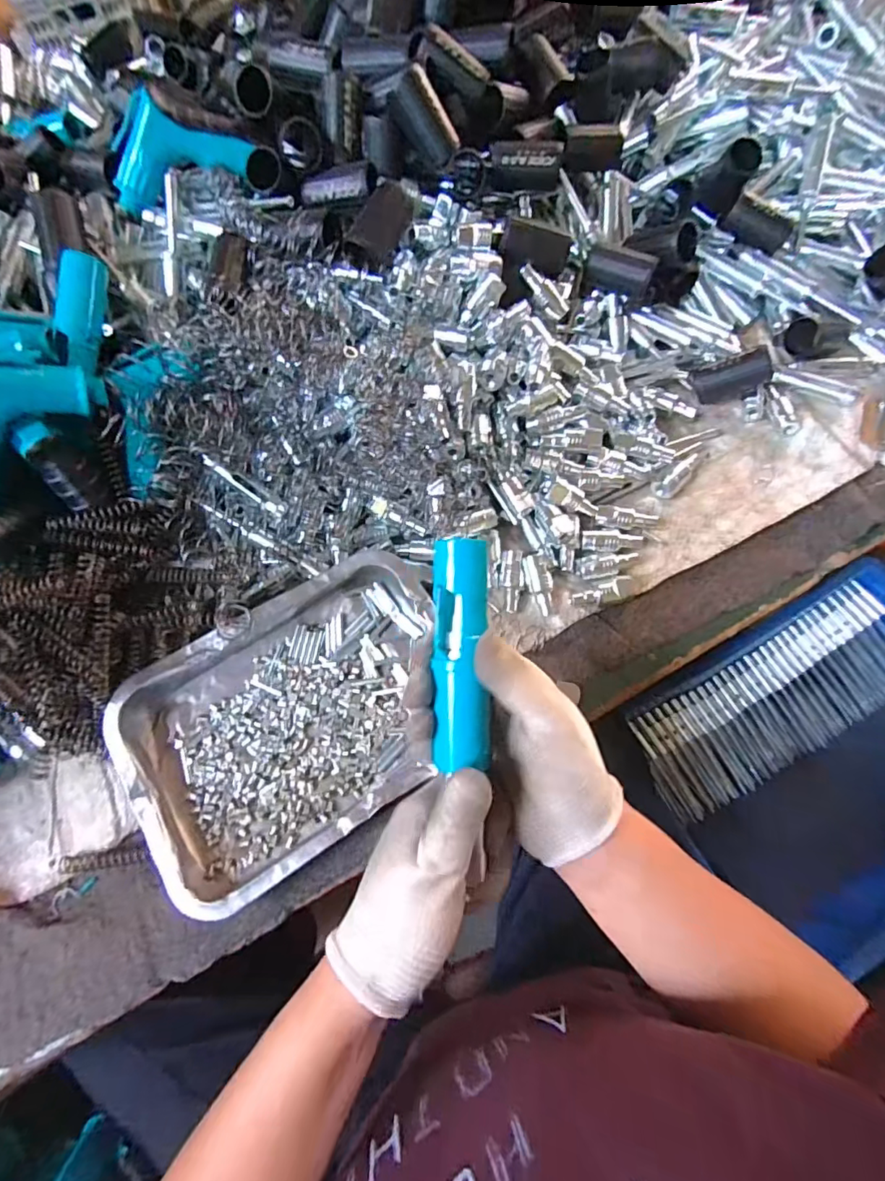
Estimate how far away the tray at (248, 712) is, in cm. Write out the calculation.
Endpoints: (122, 789), (432, 624)
Physical size ≈ 27.0 cm
Size in pixels = √((432 − 122)² + (789 − 624)²) = 351 px
Focal length ≈ 510 px
Depth = focal length × physical size / size in pixels = 510 × 27.0 / 351 = 39.2 cm
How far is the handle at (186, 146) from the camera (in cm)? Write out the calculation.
Endpoints: (115, 165), (281, 164)
Physical size ≈ 13.9 cm
Size in pixels = √((281 − 115)² + (165 − 164)²) = 166 px
Depth = focal length × physical size / size in pixels = 510 × 13.9 / 166 = 42.7 cm
